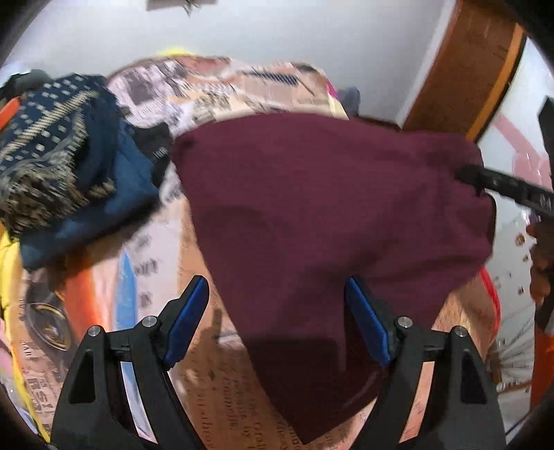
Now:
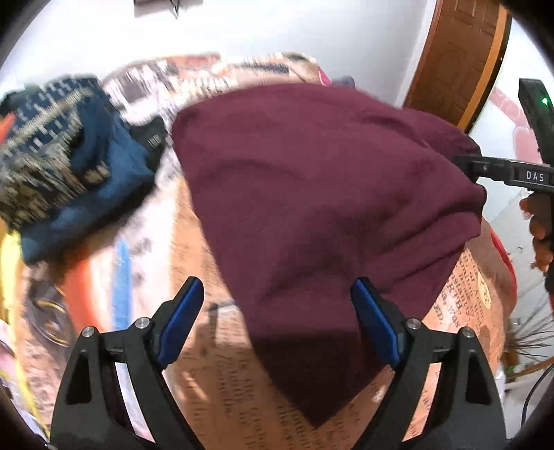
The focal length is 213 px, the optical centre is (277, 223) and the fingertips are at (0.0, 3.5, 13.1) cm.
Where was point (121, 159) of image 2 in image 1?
[127, 174]
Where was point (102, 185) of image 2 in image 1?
[107, 200]
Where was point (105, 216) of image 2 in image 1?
[108, 229]
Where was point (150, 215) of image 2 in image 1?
[155, 232]
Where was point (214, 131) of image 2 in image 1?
[220, 158]
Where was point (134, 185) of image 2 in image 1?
[139, 201]
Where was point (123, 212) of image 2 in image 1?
[127, 225]
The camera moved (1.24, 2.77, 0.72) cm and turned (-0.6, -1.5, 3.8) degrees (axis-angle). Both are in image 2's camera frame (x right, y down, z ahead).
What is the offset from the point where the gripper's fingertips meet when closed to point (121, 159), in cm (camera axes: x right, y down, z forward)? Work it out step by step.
Match in image 1: (127, 174)
Lens distortion: too large to triangulate
Depth by eye ≈ 18.5 cm
Right of the camera ≈ -17.7 cm
Down from the camera ≈ -7.2 cm
From the fingertips = (right, down, depth) − fingertips = (-17.7, -7.2, 18.5) − (0.0, 3.5, 13.1) = (-17.7, -10.7, 5.4) cm
Between the fingers? no
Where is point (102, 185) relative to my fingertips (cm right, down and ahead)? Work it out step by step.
Match in image 1: (107, 200)
Lens distortion: too large to triangulate
Depth by eye ≈ 17.3 cm
Right of the camera ≈ -19.4 cm
Down from the camera ≈ -4.2 cm
From the fingertips = (right, down, depth) − fingertips = (-19.4, -4.2, 17.3) − (0.0, 3.5, 13.1) = (-19.4, -7.7, 4.2) cm
Between the fingers? no
